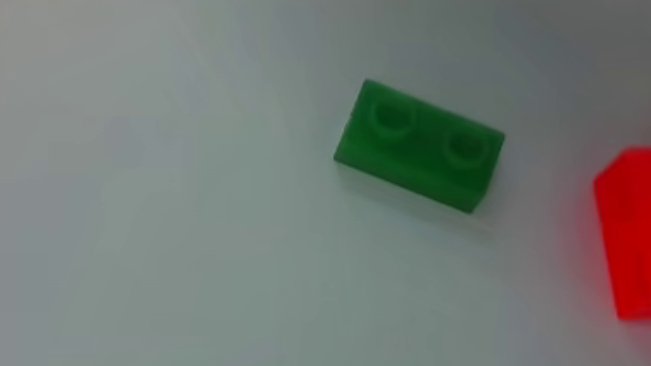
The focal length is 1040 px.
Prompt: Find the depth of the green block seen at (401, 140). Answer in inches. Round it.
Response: 8 inches.

